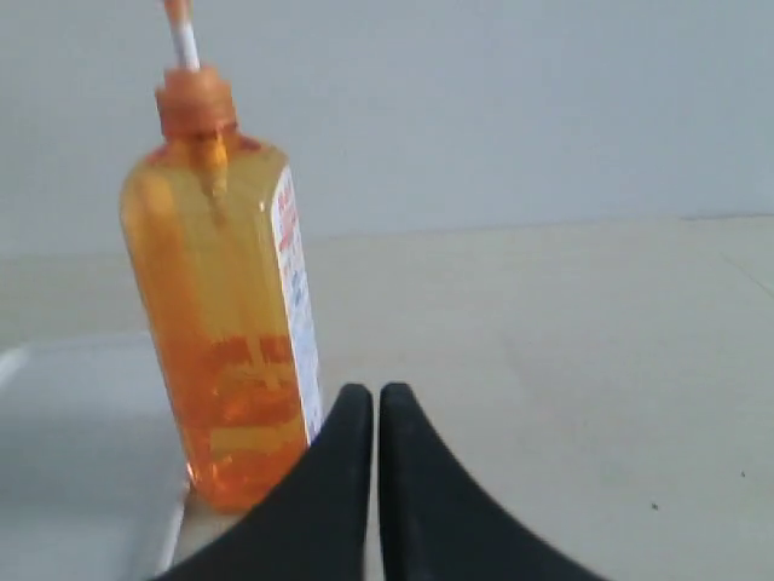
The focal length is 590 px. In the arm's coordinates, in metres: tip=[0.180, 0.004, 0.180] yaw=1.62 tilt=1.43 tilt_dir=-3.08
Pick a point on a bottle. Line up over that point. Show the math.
Bottle: pixel (230, 315)
Where the gripper would land: below the image
Gap right in the image ≈ -0.081 m
Gap up in the image ≈ 0.162 m
Image right, in the arm's axes = (cos(yaw), sin(yaw)) = (cos(1.62), sin(1.62)) = (-0.049, 0.999)
Image up, in the arm's axes = (-sin(yaw), cos(yaw)) = (-0.999, -0.049)
Move = gap right × image right + gap up × image up = -0.081 × (-0.049, 0.999) + 0.162 × (-0.999, -0.049) = (-0.158, -0.089) m
Target = tip + move = (0.180, 0.004) + (-0.158, -0.089) = (0.022, -0.085) m
Length of the move = √((-0.158)² + (-0.089)²) = 0.181 m
Already lined up (within 0.02 m)? 0.181 ≥ 0.02, so no
